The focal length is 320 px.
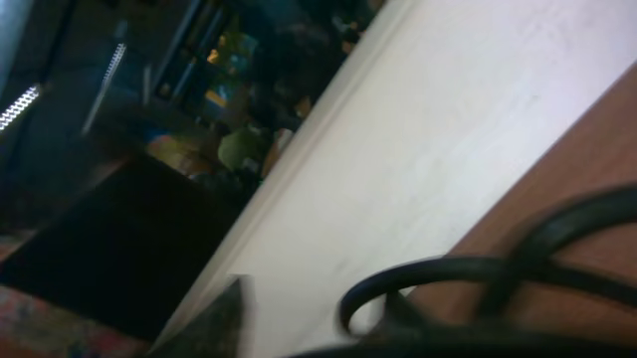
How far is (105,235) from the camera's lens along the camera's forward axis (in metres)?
0.979

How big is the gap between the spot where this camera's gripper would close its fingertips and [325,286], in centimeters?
61.5

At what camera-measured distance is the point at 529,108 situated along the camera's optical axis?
55.6 centimetres

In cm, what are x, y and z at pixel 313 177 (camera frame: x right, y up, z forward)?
(-1.1, 0.4, 57.6)

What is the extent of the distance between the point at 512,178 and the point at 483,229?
11.1 cm

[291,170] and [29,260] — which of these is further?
[29,260]

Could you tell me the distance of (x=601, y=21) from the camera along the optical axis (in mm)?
508

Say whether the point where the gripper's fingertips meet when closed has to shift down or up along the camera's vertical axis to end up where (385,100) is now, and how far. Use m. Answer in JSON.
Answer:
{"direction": "up", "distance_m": 0.163}

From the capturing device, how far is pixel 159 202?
46.78 inches

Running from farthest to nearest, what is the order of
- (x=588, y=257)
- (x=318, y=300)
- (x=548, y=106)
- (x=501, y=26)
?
(x=318, y=300)
(x=548, y=106)
(x=501, y=26)
(x=588, y=257)

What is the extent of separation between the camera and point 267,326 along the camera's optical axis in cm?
71.2

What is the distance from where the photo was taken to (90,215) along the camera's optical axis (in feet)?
3.307

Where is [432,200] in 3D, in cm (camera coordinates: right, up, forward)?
(21.6, -3.9, 61.5)

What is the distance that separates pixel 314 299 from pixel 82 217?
79.7 centimetres

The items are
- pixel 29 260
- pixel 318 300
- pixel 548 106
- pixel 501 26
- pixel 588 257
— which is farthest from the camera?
pixel 29 260

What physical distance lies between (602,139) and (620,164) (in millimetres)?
61

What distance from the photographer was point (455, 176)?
599mm

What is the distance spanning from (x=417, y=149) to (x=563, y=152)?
25.5cm

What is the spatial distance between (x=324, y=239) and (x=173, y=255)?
25.16 inches

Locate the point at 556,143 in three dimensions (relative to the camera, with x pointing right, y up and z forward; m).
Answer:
(0.432, 0.065, 0.581)

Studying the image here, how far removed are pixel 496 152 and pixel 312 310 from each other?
491 millimetres

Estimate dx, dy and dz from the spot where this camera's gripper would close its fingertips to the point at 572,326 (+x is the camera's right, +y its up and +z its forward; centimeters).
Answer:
(33.5, -16.0, 32.6)

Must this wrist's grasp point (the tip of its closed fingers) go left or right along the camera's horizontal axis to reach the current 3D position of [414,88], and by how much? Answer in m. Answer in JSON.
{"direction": "right", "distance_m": 0.157}

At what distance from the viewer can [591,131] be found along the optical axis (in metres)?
0.536

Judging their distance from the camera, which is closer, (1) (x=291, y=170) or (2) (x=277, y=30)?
(1) (x=291, y=170)

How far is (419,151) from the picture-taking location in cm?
57.2

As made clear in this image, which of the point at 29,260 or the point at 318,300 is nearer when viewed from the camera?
the point at 318,300
